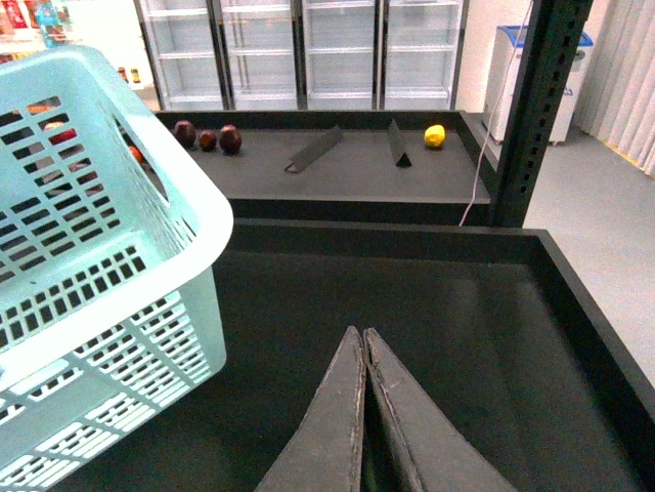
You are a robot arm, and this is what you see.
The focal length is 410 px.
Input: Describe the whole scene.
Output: A gripper reaches over an empty black bin or tray, with a pale green plastic basket on the left. Behind it is another dark tray holding a few dark red round items, a yellow item and two dark grey pieces. Shelves with glass fronts or clear panels and a white appliance-like unit stand in the background.
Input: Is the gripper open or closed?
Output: The gripper looks closed, with its two fingers meeting at the tips.
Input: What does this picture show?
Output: It shows a gripper over a black tray beside a pale green basket, with another tray of small fruit-like items and some white shelves behind.
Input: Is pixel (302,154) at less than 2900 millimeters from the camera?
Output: Yes.
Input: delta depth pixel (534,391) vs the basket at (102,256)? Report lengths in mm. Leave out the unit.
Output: 132
